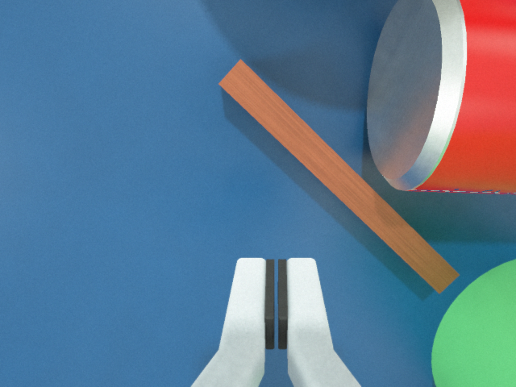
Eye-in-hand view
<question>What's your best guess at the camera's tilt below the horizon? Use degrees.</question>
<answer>76</answer>
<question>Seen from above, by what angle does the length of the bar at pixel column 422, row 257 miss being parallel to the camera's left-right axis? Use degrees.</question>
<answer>43</answer>
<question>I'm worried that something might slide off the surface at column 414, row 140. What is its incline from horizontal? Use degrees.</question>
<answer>90</answer>
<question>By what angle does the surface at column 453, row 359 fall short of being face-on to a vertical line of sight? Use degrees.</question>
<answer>89</answer>
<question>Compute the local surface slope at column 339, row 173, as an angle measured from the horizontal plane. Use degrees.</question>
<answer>0</answer>
